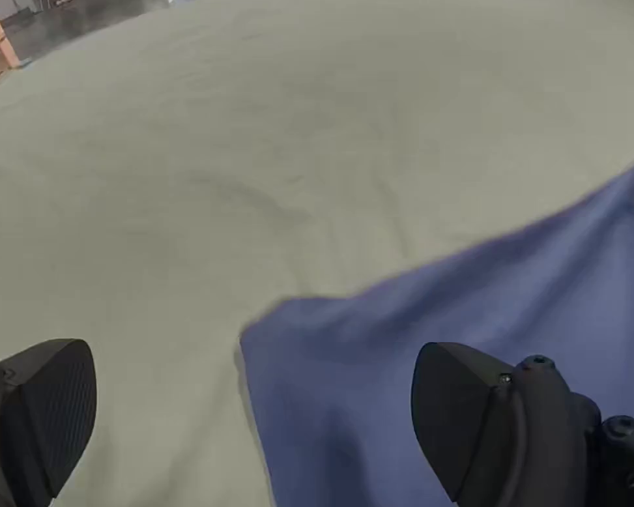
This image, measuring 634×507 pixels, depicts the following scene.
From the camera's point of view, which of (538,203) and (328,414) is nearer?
(328,414)

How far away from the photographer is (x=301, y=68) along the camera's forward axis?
36.1 cm

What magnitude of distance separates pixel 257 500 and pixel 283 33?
19.47 inches

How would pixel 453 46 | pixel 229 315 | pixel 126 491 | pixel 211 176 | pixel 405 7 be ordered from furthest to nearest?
pixel 405 7 → pixel 453 46 → pixel 211 176 → pixel 229 315 → pixel 126 491

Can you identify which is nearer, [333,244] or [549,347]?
[549,347]

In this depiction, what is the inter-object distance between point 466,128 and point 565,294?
153mm

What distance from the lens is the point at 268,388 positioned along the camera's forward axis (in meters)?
0.172

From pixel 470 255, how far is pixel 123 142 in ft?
1.050

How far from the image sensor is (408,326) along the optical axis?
0.181 meters

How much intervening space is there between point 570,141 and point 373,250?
191 millimetres

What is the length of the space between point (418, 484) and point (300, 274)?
125 millimetres

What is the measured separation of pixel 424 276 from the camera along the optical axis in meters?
0.195

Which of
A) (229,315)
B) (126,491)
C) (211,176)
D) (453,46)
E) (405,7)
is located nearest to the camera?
(126,491)

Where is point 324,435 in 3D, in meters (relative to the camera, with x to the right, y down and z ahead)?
(0.006, 0.082, 0.156)

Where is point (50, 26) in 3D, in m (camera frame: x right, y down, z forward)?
(-3.381, -2.811, 3.232)

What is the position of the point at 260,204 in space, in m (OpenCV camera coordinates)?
(-0.038, -0.032, 0.246)

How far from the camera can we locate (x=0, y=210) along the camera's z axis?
0.283m

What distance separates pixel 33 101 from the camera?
0.446 m

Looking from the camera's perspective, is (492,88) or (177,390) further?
(492,88)

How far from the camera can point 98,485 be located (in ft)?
0.471

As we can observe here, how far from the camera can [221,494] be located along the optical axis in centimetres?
14.3

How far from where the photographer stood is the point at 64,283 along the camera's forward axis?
22.1cm

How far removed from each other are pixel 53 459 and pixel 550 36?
0.557 metres
